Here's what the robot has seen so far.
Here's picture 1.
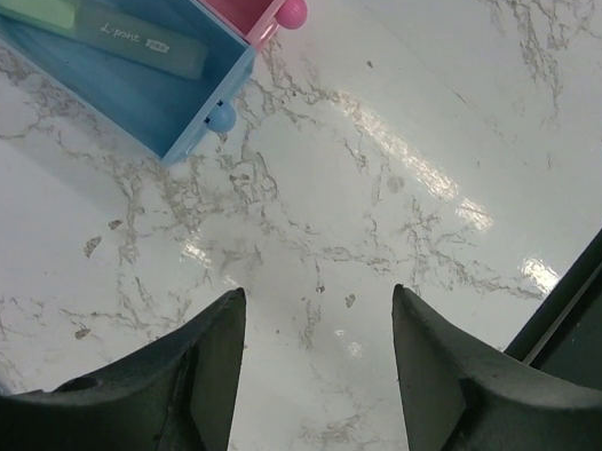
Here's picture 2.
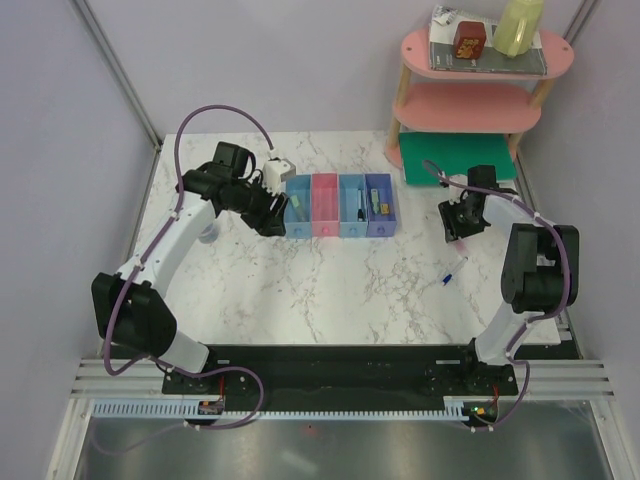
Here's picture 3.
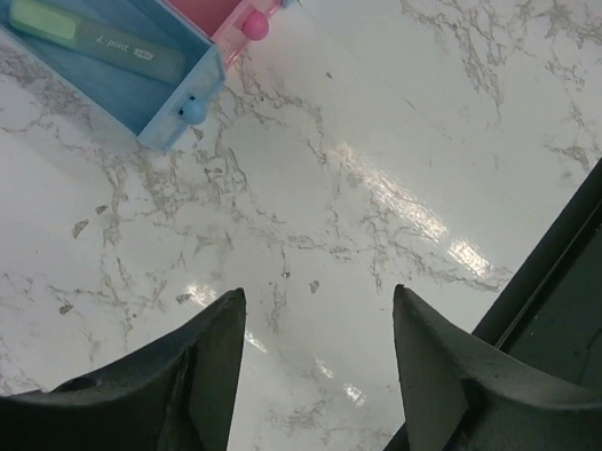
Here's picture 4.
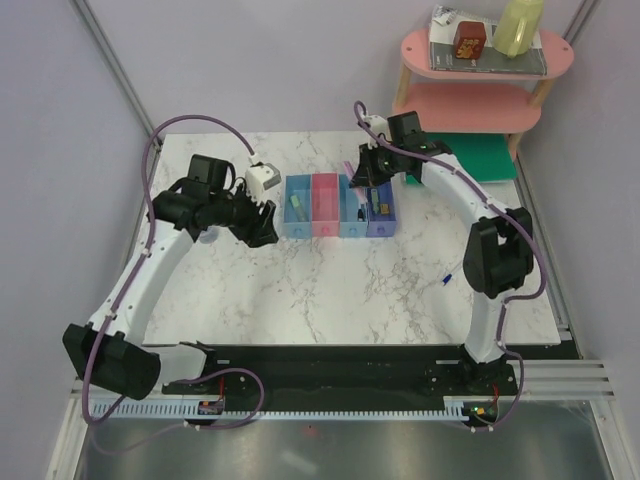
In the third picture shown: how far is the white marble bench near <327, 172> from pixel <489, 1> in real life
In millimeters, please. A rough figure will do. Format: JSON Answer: {"answer_mm": 203}
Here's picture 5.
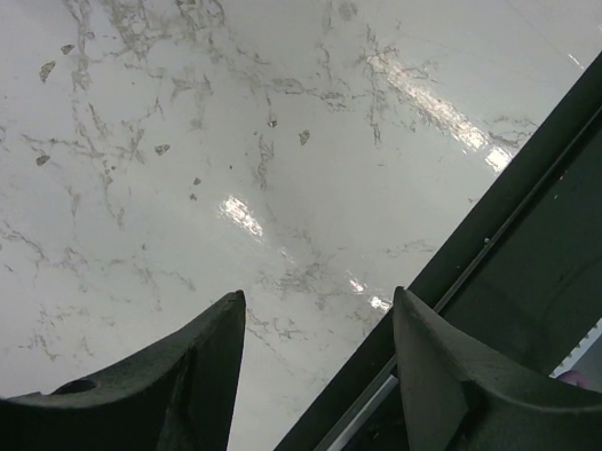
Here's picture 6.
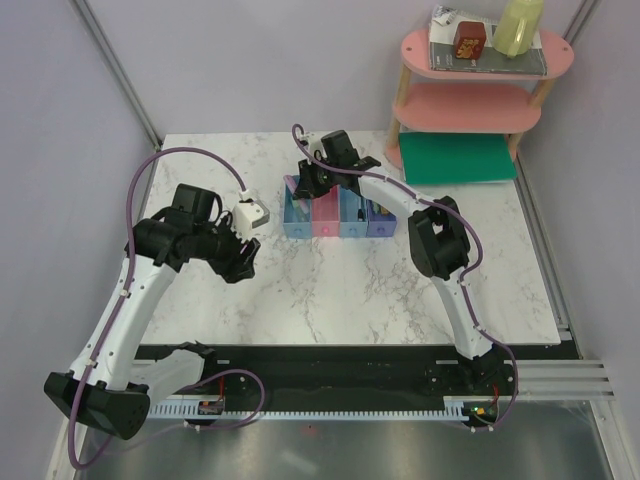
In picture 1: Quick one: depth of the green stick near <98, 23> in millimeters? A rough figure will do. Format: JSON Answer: {"answer_mm": 266}
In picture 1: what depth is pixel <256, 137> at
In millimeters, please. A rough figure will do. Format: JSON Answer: {"answer_mm": 309}
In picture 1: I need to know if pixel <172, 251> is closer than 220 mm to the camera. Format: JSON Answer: {"answer": false}
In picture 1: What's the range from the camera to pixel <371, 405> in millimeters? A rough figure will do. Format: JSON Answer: {"answer_mm": 354}
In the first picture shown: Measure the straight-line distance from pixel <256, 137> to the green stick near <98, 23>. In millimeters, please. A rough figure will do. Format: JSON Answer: {"answer_mm": 112}
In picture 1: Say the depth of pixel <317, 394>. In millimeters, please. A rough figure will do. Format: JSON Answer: {"answer_mm": 345}
